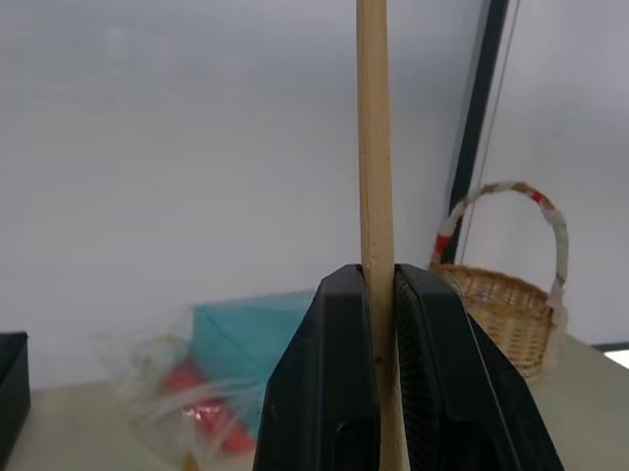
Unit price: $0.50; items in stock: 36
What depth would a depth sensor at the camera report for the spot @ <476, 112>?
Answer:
Around 80.3 centimetres.
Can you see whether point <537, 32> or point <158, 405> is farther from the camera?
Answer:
Point <537, 32> is the farther one.
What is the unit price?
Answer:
$0.50
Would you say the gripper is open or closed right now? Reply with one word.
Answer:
Closed
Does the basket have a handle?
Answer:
Yes, it does.
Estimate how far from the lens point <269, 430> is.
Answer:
Its depth is about 6.0 centimetres.
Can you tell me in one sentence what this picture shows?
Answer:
A black gripper holds a thin wooden stick upright, with a wicker basket, a clear plastic bag with red things in it and a teal item blurred on a pale surface behind it.
